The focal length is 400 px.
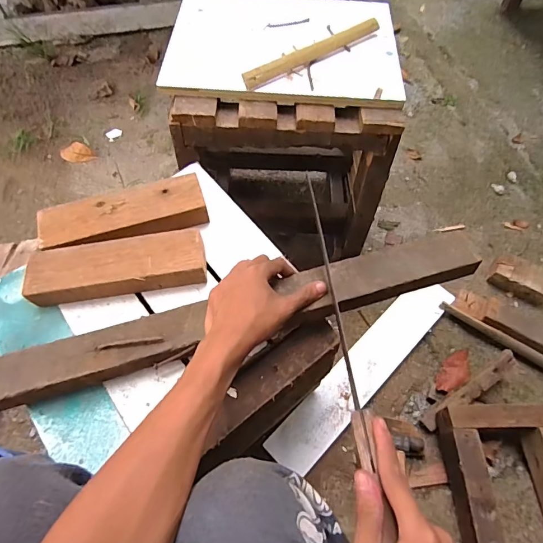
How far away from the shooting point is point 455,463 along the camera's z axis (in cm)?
66.2

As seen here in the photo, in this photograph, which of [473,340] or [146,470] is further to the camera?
[473,340]

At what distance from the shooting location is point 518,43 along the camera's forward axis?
1.327 m

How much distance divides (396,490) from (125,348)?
0.289 meters

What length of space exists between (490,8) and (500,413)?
145.9cm

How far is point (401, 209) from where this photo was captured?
99.9 centimetres

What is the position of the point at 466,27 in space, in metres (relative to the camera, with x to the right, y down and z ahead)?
(0.678, -0.850, 1.378)

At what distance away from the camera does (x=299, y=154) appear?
3.048 feet

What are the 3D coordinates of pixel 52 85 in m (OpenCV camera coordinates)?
(-0.664, -0.562, 1.199)

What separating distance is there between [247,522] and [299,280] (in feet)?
0.826

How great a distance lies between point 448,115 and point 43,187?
1.142 metres

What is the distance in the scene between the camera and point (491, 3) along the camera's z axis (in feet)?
4.741

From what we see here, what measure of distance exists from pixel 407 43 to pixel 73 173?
3.767 feet

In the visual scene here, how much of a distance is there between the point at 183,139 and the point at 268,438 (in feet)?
1.719

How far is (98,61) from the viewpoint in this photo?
126.1 cm

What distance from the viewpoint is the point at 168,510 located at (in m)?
0.262

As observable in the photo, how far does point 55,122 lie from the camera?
1.133m

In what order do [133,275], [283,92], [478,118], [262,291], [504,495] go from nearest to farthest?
[262,291] → [133,275] → [283,92] → [504,495] → [478,118]

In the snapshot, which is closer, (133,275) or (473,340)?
(133,275)

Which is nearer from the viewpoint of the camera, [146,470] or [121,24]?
[146,470]

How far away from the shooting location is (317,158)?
0.936 metres

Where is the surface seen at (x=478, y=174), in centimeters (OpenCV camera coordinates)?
(54.9, -25.8, 105.6)

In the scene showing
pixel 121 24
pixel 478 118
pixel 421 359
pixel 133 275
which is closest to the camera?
pixel 133 275
